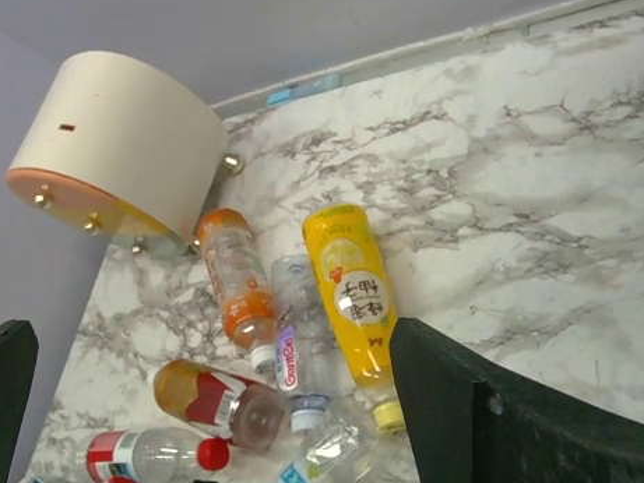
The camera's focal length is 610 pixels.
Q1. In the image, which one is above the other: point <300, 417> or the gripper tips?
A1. the gripper tips

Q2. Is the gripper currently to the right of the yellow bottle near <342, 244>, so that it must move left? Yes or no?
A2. no

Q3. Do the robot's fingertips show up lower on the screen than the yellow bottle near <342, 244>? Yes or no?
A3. yes

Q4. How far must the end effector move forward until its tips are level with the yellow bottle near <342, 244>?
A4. 28.7 centimetres

